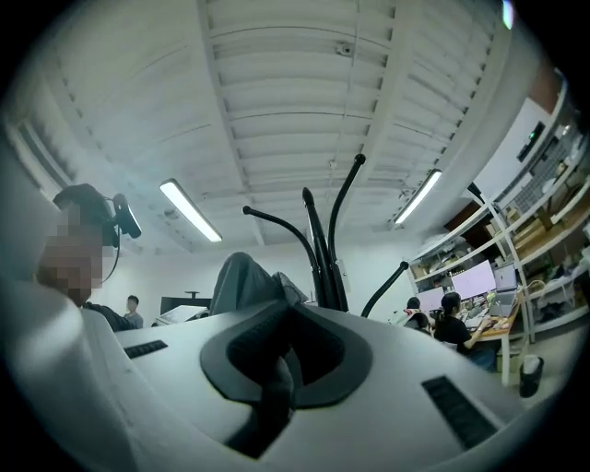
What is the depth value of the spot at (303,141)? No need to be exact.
Roughly 129 cm.
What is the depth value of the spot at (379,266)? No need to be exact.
Roughly 235 cm.
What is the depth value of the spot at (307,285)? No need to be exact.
Roughly 232 cm.
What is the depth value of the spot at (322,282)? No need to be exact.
Roughly 25 cm.
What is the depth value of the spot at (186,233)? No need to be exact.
Roughly 235 cm.
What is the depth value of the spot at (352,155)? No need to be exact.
Roughly 146 cm.
